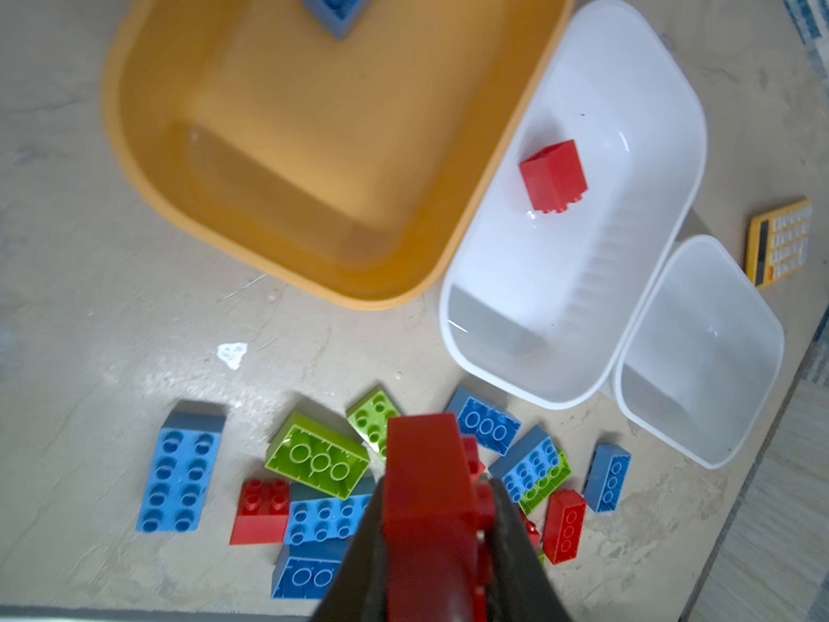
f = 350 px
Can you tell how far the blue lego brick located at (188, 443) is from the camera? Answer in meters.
It's 0.211 m away.
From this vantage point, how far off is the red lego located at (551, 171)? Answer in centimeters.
Roughly 25.7 cm from the viewpoint.
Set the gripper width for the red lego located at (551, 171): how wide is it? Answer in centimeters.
roughly 4.3 cm
